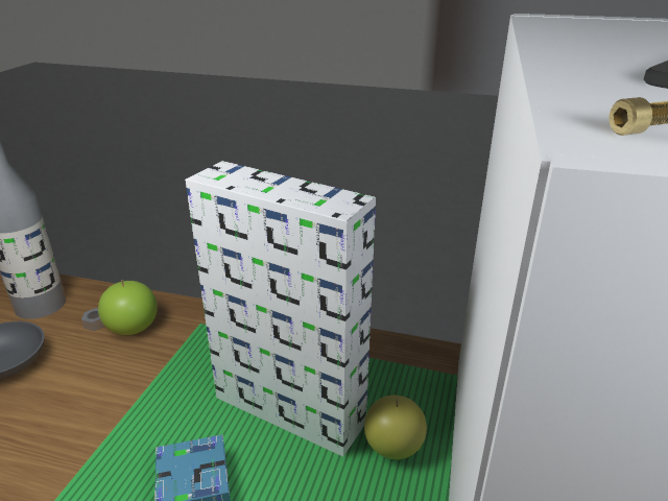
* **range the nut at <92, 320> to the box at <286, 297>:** 41 centimetres
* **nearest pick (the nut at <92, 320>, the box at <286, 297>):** The box
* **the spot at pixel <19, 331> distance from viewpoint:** 81 centimetres
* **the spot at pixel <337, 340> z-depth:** 56 centimetres
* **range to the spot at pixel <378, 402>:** 64 centimetres
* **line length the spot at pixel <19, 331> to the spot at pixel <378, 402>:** 54 centimetres
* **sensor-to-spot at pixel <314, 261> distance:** 53 centimetres
